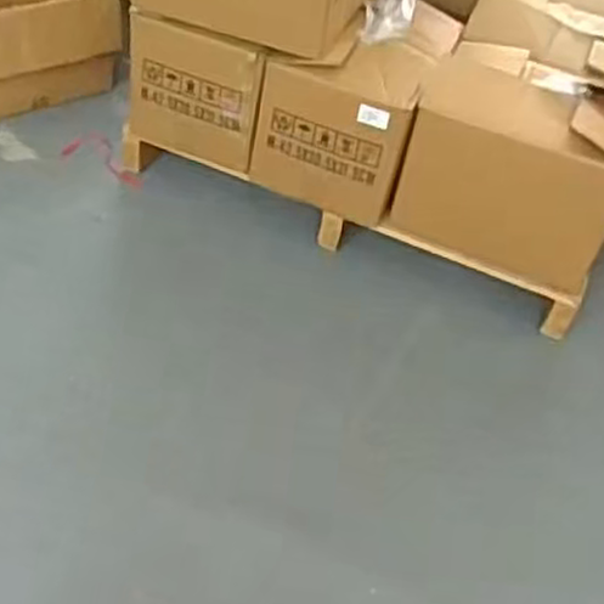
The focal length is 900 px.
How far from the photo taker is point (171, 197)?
2085 millimetres

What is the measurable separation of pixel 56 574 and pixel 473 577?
931mm

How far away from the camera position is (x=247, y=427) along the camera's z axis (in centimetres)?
212.2

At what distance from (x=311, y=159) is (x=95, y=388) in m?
0.702

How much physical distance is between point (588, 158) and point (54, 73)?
131.5 centimetres

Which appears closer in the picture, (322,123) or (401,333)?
(322,123)

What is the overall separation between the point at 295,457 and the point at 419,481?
290mm

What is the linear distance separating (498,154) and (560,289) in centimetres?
33.3

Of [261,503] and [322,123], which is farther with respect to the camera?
[261,503]

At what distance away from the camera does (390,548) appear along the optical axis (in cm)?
210.2

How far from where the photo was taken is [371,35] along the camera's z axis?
6.171ft

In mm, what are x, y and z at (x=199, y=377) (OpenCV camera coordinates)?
(-238, 175, 2092)

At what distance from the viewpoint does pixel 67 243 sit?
203.6 cm

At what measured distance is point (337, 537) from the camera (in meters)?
2.110

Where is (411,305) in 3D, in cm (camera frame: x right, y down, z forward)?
(25.1, 0.8, 210.4)

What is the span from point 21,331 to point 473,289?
1013mm

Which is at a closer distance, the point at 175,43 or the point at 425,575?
the point at 175,43

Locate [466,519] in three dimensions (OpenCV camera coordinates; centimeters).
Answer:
(37.5, 49.9, 211.9)

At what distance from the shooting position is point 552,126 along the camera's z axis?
1794 millimetres

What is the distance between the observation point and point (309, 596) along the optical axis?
2089 mm

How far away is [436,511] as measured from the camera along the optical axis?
2114mm
